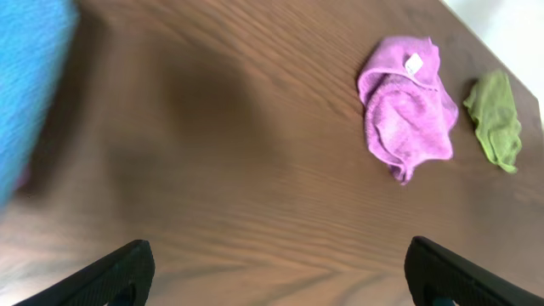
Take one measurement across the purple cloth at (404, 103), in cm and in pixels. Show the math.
Actual span ~ 18.7 cm
Endpoints: (384, 39), (423, 161)
Apparent span = sqrt((423 - 384)**2 + (161 - 39)**2) = 128 px
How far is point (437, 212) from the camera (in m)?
0.428
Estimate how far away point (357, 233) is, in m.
0.326
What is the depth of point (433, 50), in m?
0.393
